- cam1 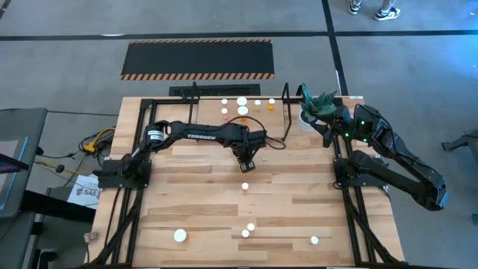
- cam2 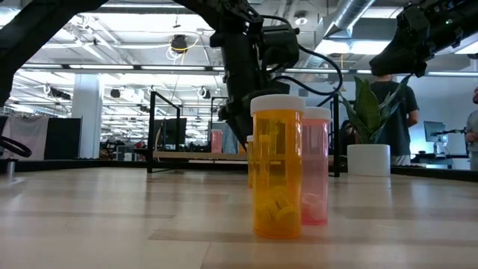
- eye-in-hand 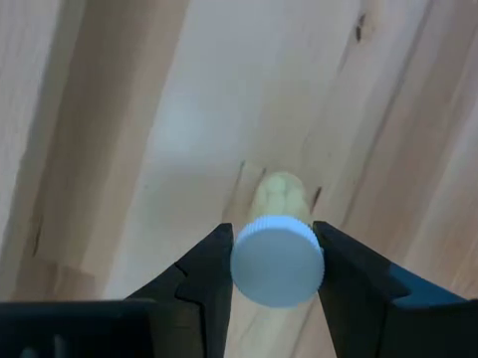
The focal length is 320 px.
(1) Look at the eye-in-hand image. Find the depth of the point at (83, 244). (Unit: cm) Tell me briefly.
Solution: I'd say 15.7 cm.
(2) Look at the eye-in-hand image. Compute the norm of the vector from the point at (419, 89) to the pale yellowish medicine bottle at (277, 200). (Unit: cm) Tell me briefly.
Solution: The distance is about 7.8 cm.
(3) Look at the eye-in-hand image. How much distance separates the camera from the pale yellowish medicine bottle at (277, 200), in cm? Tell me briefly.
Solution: Approximately 14.5 cm.
